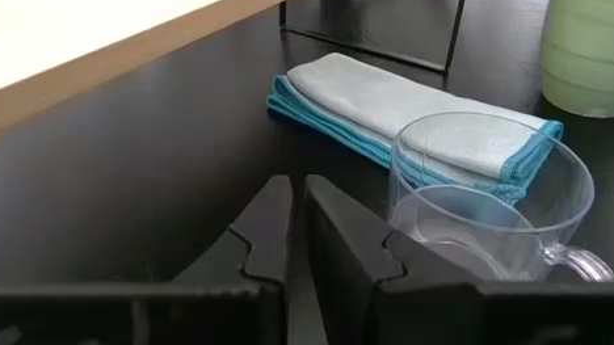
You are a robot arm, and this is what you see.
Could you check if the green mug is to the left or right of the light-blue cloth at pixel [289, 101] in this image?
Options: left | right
right

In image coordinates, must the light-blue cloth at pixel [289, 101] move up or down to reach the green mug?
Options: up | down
up

